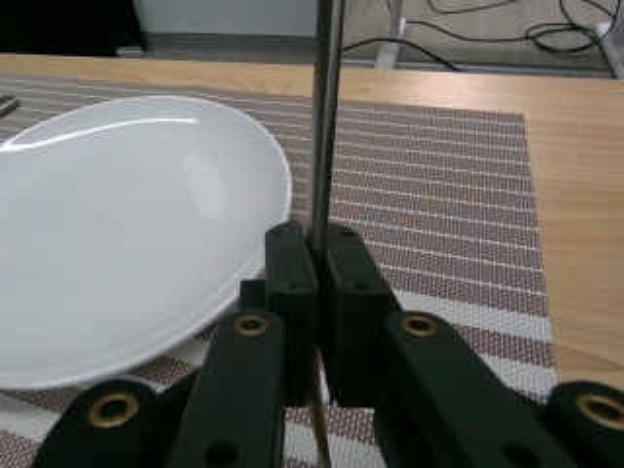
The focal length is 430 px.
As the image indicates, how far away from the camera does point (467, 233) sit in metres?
0.215

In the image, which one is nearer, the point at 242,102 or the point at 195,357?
the point at 195,357

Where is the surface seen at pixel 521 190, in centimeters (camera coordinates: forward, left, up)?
(23.4, -11.0, 2.3)

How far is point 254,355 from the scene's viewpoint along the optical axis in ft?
0.202

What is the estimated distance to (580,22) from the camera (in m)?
1.744

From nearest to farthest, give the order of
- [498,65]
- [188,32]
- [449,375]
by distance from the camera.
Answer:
[449,375] → [498,65] → [188,32]

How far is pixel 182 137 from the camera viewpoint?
10.40 inches

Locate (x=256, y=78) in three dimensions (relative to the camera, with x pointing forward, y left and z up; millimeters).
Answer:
(326, 44, 120)

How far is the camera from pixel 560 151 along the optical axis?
255mm

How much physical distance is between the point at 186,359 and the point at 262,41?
170.5 centimetres

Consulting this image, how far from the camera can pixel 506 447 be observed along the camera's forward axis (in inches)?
1.92

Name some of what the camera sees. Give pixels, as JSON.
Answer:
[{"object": "slim steel utensil", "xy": [328, 108]}]

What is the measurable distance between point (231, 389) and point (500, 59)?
179.3 centimetres

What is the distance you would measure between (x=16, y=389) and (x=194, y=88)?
0.797ft

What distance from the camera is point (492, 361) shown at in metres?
0.171

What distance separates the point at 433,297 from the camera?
0.191 m

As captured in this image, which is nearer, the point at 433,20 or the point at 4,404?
the point at 4,404

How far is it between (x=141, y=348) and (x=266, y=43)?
171.0cm
